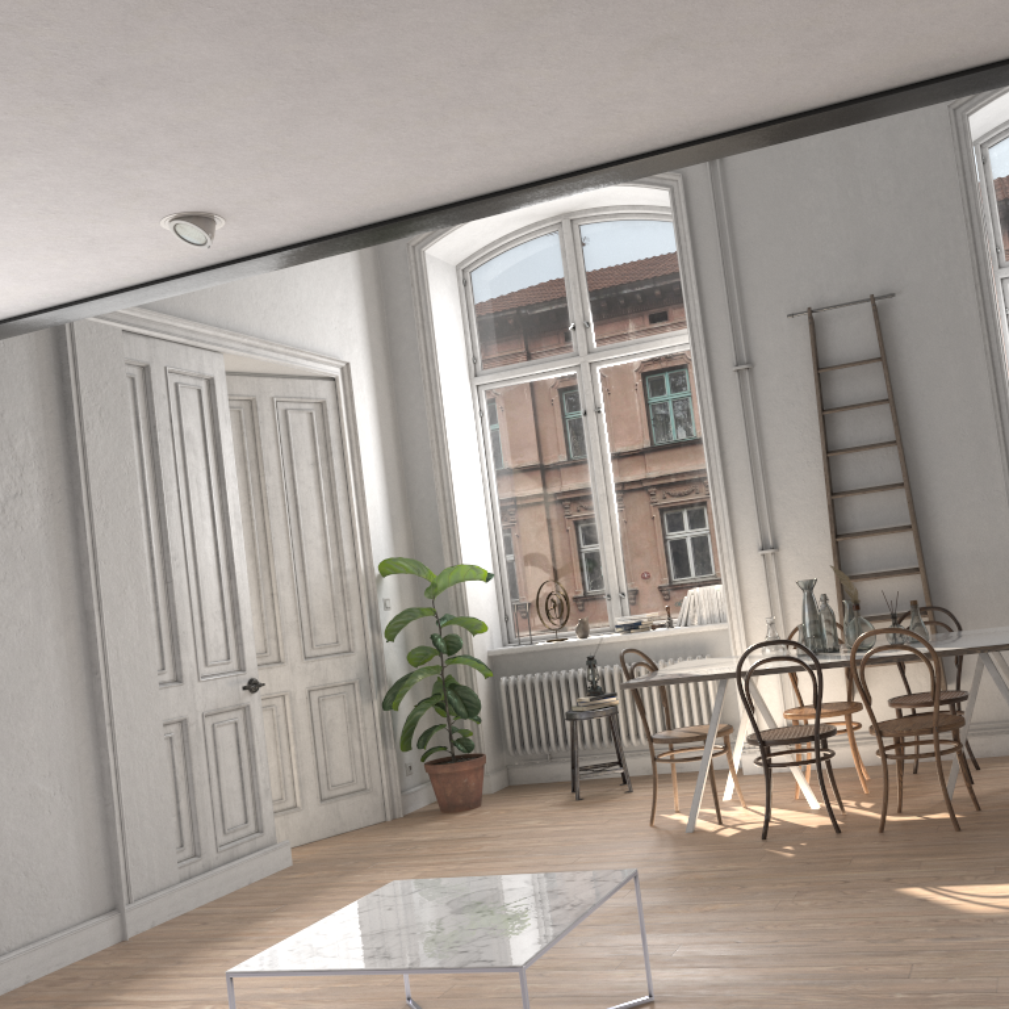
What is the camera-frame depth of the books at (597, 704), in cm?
736.2
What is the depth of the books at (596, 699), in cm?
736.4
